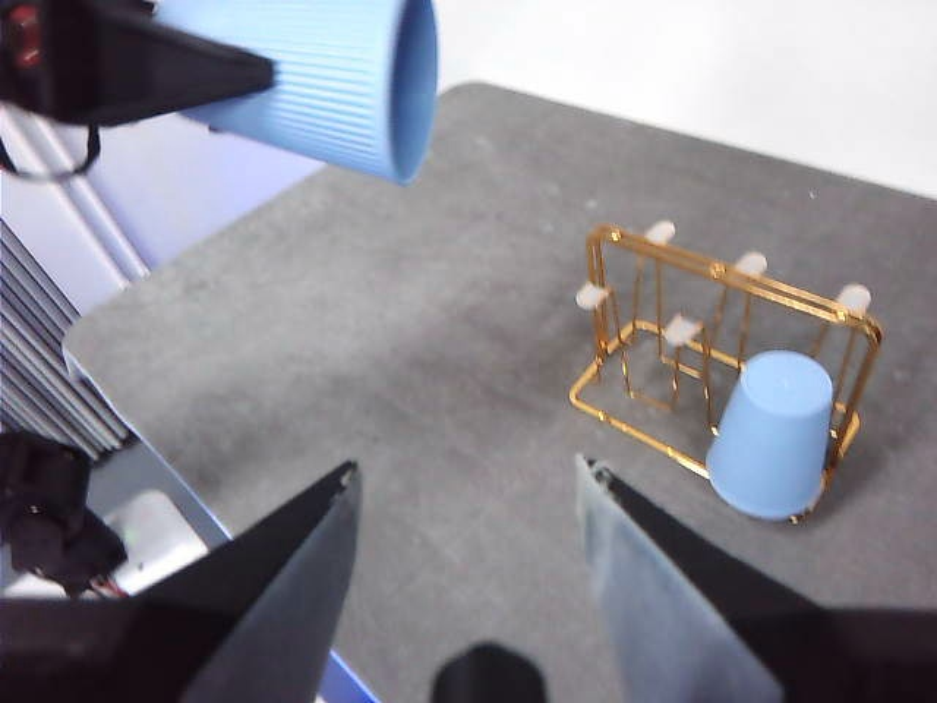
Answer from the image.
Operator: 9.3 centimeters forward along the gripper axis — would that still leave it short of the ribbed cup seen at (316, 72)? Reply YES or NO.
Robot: YES
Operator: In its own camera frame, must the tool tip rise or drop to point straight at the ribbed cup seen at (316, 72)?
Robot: up
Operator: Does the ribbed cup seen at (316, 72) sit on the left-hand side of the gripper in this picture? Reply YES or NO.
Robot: YES
